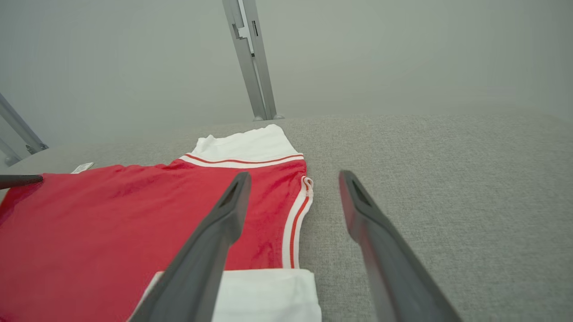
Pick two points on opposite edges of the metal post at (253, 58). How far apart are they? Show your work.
True size ≈ 7.8 cm
Opposite edges: (238, 62), (265, 56)
Apparent size = sqrt((265 - 238)^2 + (62 - 56)^2) = 28 px
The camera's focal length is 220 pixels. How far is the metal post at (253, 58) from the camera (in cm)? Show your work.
Depth = focal length * true size / apparent size = 220 * 7.8 / 28 = 61.3 cm
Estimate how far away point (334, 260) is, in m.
0.167
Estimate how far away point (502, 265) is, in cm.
14.6
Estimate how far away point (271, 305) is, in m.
0.136
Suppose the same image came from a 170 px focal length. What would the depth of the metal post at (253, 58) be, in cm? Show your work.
Depth = focal length * true size / apparent size = 170 * 7.8 / 28 = 47.4 cm
